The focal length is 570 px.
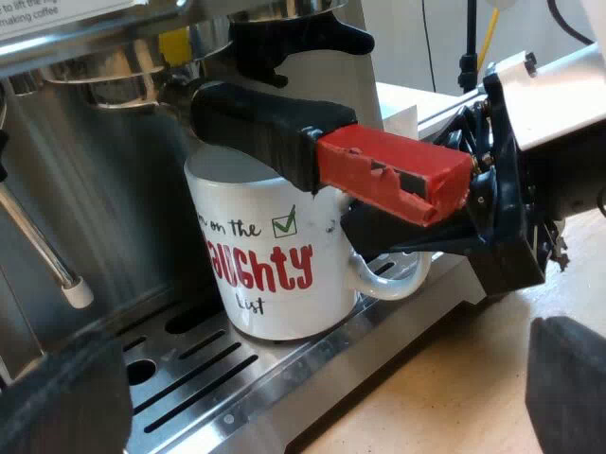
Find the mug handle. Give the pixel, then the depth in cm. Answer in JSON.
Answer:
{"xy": [393, 284], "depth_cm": 30.1}

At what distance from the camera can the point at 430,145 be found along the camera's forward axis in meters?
0.171

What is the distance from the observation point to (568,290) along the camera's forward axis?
1.335 ft

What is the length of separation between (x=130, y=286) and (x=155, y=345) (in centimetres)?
4.9

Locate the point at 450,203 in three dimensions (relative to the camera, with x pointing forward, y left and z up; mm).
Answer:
(161, -39, 11)

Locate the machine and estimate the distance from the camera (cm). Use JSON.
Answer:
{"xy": [104, 189], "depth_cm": 32.2}

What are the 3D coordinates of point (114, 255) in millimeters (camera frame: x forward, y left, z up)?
(339, 115, -9)

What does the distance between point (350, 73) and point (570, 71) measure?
21.9 cm

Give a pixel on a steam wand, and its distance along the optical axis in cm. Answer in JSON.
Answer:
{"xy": [43, 251], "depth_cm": 30.3}

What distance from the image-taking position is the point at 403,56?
151.3 cm

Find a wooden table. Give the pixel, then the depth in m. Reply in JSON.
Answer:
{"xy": [445, 397], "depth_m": 0.335}

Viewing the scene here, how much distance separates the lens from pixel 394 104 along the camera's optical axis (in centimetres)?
54.1

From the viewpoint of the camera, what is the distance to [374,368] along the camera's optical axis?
1.086ft

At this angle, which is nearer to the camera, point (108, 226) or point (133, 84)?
point (133, 84)

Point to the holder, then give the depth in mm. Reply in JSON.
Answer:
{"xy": [260, 123], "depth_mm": 199}

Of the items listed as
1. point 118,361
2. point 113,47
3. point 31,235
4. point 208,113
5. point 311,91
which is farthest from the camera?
point 311,91

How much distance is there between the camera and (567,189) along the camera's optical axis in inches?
8.94

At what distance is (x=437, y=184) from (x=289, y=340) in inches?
6.96

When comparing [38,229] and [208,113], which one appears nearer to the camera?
[208,113]

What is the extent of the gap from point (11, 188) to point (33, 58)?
0.431 feet

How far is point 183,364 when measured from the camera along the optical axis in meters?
0.306

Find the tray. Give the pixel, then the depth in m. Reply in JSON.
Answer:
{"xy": [237, 378], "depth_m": 0.293}

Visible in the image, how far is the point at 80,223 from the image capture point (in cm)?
32.0
